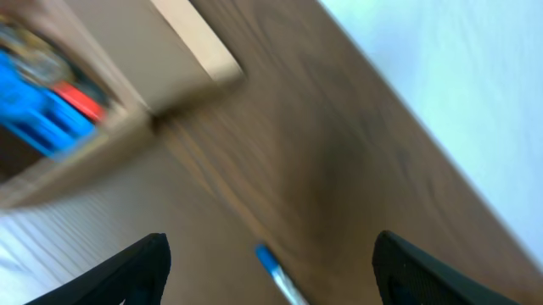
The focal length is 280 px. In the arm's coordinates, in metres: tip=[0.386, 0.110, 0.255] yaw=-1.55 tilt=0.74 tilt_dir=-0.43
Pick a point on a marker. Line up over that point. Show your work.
Marker: pixel (265, 255)
Going straight down, the gripper lands at: (190, 225)
Error right in the picture ≈ 0.095 m
Error up in the picture ≈ -0.038 m
Picture right, in the arm's axes = (cos(yaw), sin(yaw)) = (cos(-1.55), sin(-1.55)) = (0.021, -1.000)
Picture up, in the arm's axes = (-sin(yaw), cos(yaw)) = (1.000, 0.021)
Move = error right × picture right + error up × picture up = 0.095 × (0.021, -1.000) + (-0.038) × (1.000, 0.021) = (-0.036, -0.096) m
New position = tip + move = (0.386, 0.110) + (-0.036, -0.096) = (0.350, 0.014) m
Distance to move = √((-0.036)² + (-0.096)²) = 0.103 m
Lined up before moving (within 0.02 m)? 0.103 ≥ 0.02, so no
